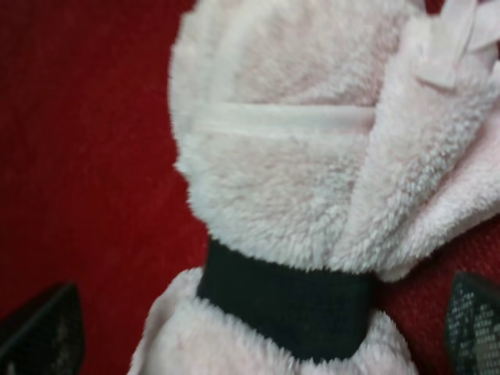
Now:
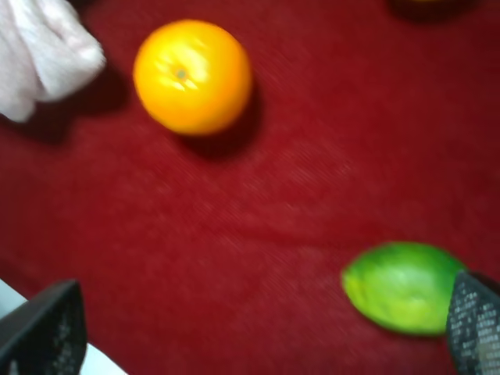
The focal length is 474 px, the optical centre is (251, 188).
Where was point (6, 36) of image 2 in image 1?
out of view
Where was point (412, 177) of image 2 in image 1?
out of view
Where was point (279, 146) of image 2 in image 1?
out of view
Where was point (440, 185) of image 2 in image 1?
out of view
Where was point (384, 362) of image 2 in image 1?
out of view
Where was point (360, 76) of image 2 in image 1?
out of view
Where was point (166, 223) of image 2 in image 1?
out of view
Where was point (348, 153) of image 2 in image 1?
out of view
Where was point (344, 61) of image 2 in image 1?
out of view
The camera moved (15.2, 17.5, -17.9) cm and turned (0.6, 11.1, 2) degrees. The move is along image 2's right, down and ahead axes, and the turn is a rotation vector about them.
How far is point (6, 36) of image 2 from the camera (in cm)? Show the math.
In image 1: out of view, so can't triangulate
Depth ≈ 30.1 cm
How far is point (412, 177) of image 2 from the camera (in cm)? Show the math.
In image 1: out of view, so can't triangulate
Depth ≈ 35.6 cm
